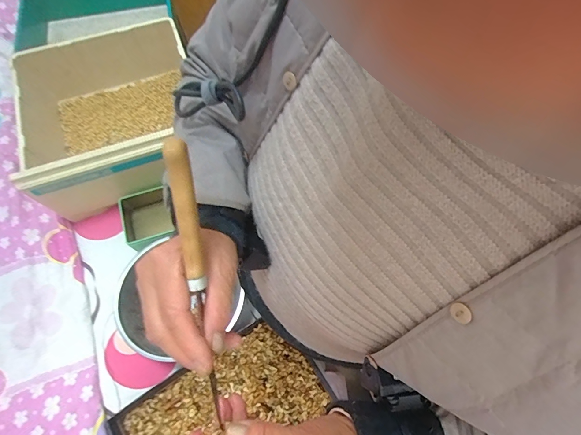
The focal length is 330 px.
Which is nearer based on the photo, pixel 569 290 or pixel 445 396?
pixel 569 290

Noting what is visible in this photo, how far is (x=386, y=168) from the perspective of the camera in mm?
192

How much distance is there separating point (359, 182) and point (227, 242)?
12.4 cm

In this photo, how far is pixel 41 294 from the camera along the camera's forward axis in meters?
0.70

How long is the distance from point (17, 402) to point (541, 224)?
2.766ft

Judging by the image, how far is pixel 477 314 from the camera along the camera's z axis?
0.17 metres

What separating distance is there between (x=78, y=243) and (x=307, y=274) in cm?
69.7

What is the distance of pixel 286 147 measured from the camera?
0.810 ft

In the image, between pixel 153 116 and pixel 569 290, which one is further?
pixel 153 116

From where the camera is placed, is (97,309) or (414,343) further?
(97,309)

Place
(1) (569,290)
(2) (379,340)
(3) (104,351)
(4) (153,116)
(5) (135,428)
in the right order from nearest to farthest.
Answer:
(1) (569,290)
(2) (379,340)
(5) (135,428)
(3) (104,351)
(4) (153,116)

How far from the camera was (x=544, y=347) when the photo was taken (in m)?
0.16

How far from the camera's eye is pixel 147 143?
2.204 ft

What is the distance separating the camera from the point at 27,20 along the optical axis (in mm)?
932

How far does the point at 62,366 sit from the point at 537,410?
30.16 inches

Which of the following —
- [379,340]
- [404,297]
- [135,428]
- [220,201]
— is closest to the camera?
[404,297]

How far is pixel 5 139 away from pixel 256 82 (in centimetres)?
88.8

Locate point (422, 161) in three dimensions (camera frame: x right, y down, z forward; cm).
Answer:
(7.3, -3.1, 17.8)

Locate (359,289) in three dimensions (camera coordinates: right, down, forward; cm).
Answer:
(5.0, 5.1, 23.0)

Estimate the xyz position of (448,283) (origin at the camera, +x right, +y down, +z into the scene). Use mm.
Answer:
(92, 38, 184)

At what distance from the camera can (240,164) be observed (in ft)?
1.05

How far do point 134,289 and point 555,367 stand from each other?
27.10 inches

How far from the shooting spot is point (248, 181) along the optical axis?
0.32 m
